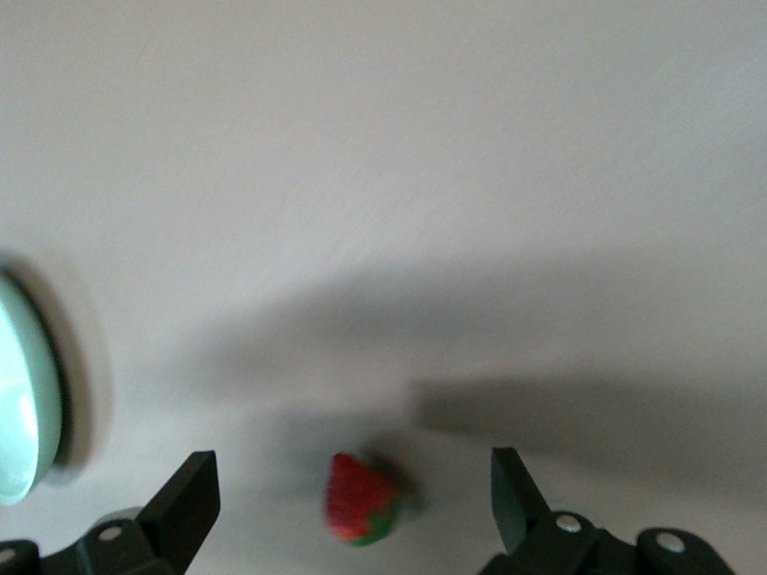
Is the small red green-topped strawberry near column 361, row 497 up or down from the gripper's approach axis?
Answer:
down
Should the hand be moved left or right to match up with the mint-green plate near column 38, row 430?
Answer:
left
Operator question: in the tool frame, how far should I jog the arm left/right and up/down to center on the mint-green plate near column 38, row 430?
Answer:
left 21.8 centimetres, then down 5.0 centimetres
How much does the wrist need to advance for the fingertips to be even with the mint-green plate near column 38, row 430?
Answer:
13.8 centimetres
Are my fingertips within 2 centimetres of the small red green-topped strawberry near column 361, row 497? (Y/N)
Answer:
N
